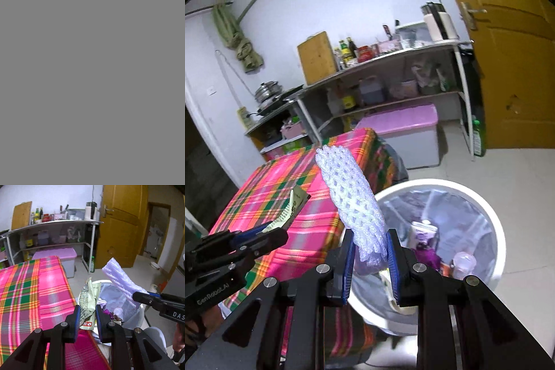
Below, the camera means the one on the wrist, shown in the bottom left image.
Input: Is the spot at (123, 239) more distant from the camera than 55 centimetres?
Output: yes
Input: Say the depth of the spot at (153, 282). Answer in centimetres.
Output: The depth is 132.4 centimetres.
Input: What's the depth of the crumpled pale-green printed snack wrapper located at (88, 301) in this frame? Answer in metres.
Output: Around 0.124 metres.
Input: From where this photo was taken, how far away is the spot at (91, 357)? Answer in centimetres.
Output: Close to 12.0 centimetres.
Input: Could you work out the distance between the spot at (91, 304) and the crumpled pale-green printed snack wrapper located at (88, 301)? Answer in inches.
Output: It's about 0.2 inches.
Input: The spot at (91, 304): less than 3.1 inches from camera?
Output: no
